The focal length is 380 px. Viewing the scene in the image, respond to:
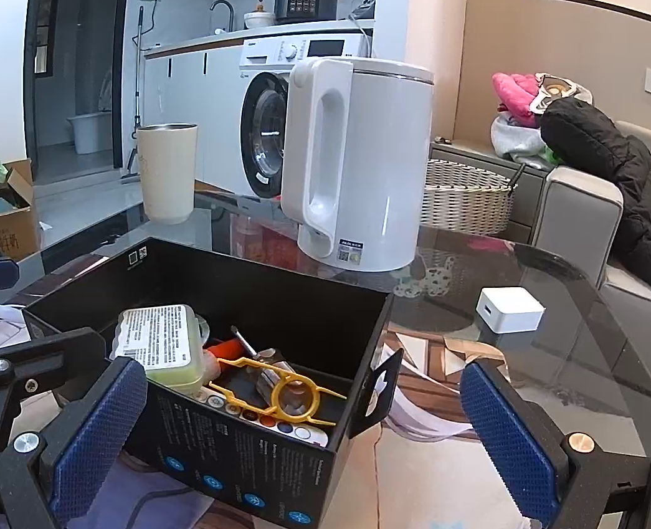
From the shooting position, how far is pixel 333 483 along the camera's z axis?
13.9 centimetres

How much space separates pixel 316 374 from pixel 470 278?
249 millimetres

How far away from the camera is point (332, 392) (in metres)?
0.231

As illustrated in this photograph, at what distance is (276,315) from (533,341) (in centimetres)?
23.7

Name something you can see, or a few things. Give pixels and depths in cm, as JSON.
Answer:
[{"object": "white kettle", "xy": [357, 160], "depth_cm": 36.7}, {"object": "small white cube", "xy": [507, 312], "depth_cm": 31.3}, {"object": "white label", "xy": [159, 341], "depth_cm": 20.0}, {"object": "cream tumbler", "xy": [166, 169], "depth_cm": 44.1}, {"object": "screwdriver", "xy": [281, 379], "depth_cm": 20.2}]

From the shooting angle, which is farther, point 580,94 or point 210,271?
point 580,94

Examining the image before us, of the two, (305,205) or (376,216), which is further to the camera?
(376,216)

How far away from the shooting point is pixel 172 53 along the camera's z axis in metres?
1.869

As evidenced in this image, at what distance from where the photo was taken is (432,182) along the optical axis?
3.950ft

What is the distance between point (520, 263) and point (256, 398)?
40.9cm

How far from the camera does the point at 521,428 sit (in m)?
0.075

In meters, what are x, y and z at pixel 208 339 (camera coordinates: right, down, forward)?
(-0.085, 0.055, 0.267)

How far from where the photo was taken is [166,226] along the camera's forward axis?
47.1 centimetres

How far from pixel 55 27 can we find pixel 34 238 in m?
3.719

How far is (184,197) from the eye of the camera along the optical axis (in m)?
0.475

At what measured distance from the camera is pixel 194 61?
1764 mm

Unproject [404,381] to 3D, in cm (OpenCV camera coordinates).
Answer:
(5.5, 8.1, 25.3)

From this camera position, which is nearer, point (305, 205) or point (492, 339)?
point (492, 339)
